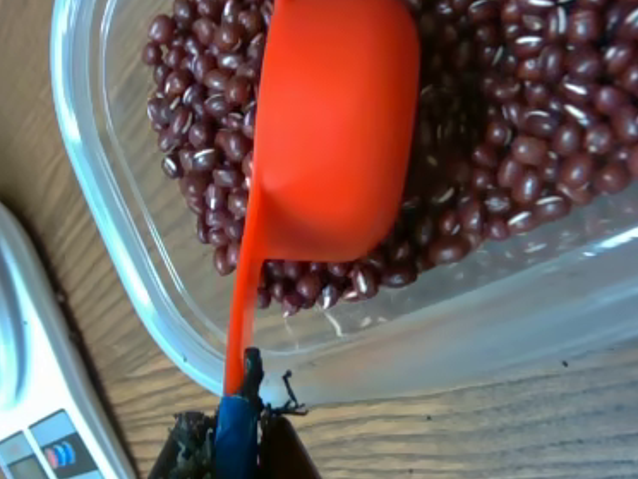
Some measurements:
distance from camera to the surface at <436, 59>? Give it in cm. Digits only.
13.1

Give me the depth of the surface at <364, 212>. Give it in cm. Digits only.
11.3

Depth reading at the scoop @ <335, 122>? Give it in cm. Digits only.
10.5

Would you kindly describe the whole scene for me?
A clear plastic container holding small dark red beans sits on a wood-grain surface, with an orange-red scoop over the beans. The scoop's handle reaches down to a dark gripper at the bottom edge of the photo. Part of a white device with a panel of buttons is visible at the left.

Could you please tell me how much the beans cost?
Sorry, the photo can't show that.

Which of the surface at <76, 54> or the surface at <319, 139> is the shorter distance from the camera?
surface at <319, 139>

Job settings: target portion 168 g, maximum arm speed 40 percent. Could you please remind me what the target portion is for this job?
It is 168 g.

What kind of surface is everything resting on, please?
Everything is resting on a brown surface with a wood grain.

